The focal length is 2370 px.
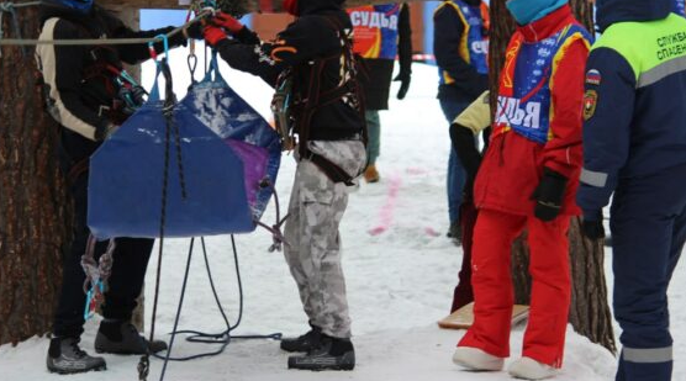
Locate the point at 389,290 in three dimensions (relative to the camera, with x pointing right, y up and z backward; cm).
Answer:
(28, -60, -1428)

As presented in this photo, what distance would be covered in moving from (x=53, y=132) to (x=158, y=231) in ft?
4.69

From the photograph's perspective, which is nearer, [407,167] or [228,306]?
[228,306]

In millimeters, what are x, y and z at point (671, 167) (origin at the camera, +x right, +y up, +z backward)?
(1104, 79, -7933)

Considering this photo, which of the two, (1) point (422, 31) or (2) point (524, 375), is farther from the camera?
(1) point (422, 31)

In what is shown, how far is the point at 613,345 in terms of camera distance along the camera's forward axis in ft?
35.4

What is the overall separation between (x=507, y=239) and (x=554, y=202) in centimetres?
64

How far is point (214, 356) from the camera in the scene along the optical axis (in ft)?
33.2

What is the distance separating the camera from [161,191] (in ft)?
28.1

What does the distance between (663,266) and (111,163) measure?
2.06m

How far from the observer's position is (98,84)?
31.4ft

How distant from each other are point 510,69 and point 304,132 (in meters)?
0.85

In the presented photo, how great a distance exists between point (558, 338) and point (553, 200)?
74 centimetres

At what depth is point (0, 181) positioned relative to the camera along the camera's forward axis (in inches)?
382

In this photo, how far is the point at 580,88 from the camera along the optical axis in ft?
28.3

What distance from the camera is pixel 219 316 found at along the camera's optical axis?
1321 centimetres

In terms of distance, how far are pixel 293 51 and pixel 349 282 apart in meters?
5.72

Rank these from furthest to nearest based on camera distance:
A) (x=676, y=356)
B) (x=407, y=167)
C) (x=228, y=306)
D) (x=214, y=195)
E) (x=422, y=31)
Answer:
1. (x=422, y=31)
2. (x=407, y=167)
3. (x=228, y=306)
4. (x=676, y=356)
5. (x=214, y=195)

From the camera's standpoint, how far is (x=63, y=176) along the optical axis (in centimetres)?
986

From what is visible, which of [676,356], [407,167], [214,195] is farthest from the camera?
[407,167]

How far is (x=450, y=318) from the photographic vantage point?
35.7 ft

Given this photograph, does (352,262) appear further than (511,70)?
Yes

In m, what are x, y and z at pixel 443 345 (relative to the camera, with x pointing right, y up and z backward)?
(0.43, -0.67, -10.15)
